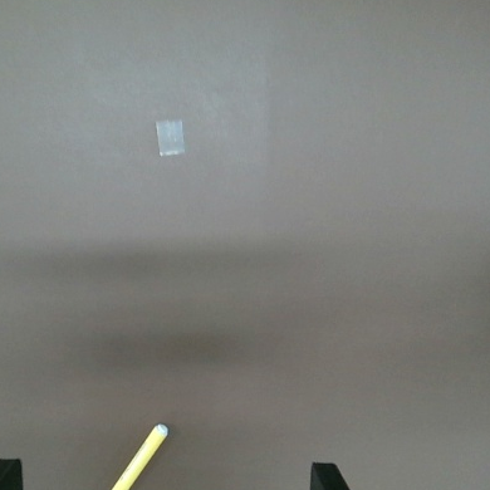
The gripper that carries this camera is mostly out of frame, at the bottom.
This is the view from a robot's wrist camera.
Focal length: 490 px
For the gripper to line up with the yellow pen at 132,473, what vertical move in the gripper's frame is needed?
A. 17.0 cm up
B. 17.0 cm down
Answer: B
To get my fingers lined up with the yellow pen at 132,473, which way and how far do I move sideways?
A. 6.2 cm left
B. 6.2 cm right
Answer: A
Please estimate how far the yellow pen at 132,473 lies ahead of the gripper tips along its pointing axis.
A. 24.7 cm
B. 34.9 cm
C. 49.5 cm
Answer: B
